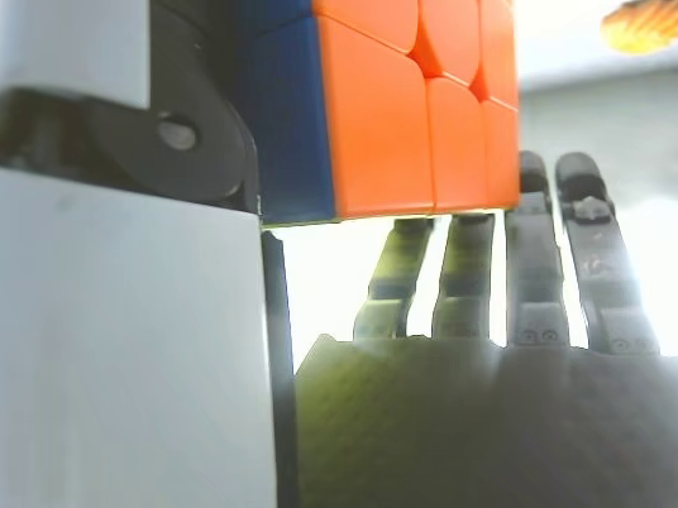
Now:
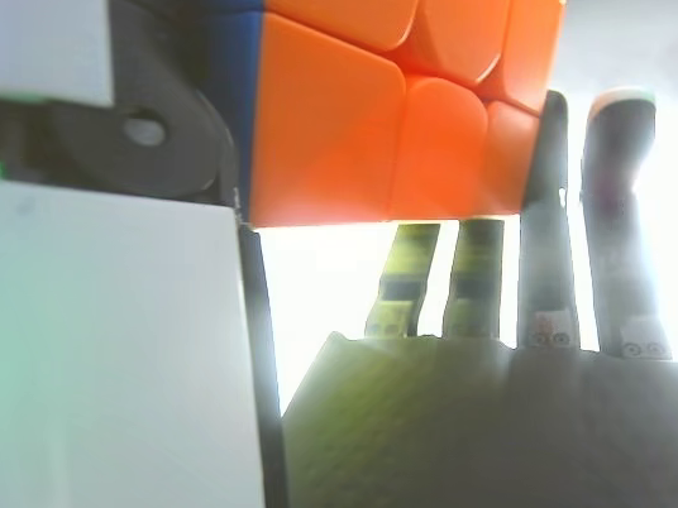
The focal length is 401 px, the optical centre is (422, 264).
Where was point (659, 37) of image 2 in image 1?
[658, 140]
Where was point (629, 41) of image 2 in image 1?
[627, 144]
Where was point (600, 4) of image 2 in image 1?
[595, 108]
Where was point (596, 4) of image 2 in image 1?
[591, 108]
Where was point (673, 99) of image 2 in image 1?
[677, 201]
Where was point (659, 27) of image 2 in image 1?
[657, 130]
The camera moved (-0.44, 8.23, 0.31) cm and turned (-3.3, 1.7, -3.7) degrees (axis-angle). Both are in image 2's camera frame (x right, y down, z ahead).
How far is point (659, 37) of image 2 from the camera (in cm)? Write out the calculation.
Match in image 1: (658, 140)
Lens distortion: too large to triangulate
Depth by eye ≈ 33.1 cm
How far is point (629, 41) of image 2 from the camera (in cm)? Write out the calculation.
Match in image 1: (627, 144)
Lens distortion: too large to triangulate
Depth by eye ≈ 34.1 cm
